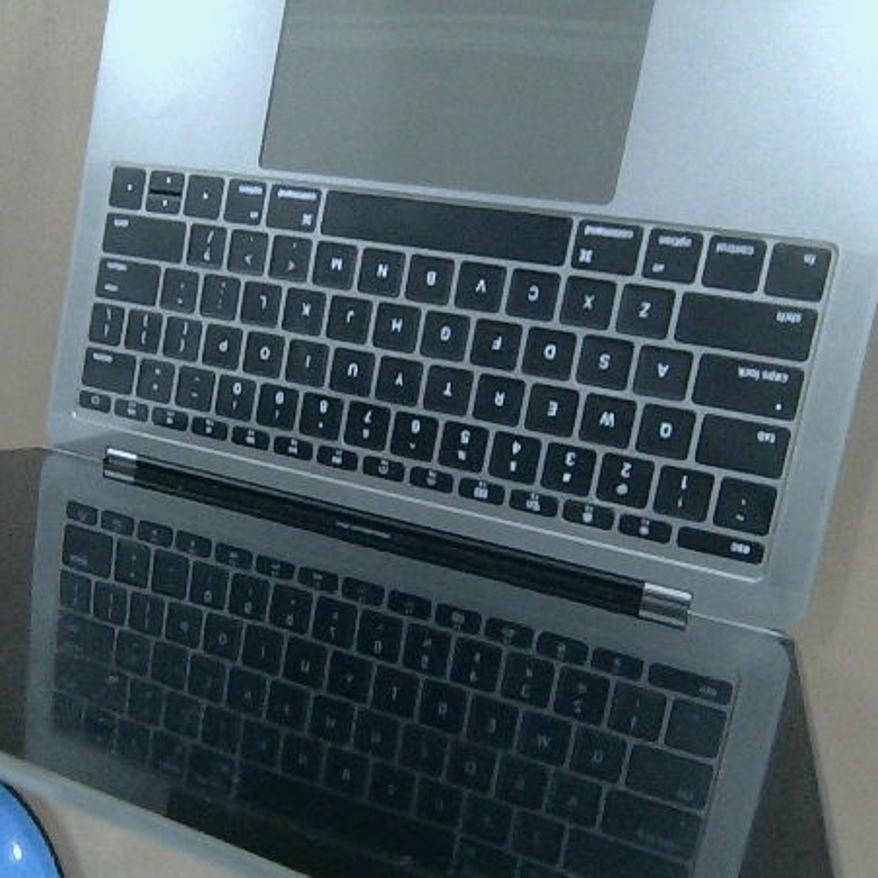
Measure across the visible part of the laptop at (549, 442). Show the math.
Real size ≈ 30.5 cm
Endpoints: (56, 369), (832, 485)
Apparent size = √((832 - 56)² + (485 - 369)²) = 785 px
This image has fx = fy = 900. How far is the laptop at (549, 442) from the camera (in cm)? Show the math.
Distance from the camera = focal length · real size / apparent size = 900 · 30.5 / 785 = 35.0 cm
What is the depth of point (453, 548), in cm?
32.5
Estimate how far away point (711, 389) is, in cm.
29.1
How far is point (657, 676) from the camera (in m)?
0.247
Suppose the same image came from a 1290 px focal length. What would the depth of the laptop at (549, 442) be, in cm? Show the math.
Distance from the camera = focal length · real size / apparent size = 1290 · 30.5 / 785 = 50.1 cm
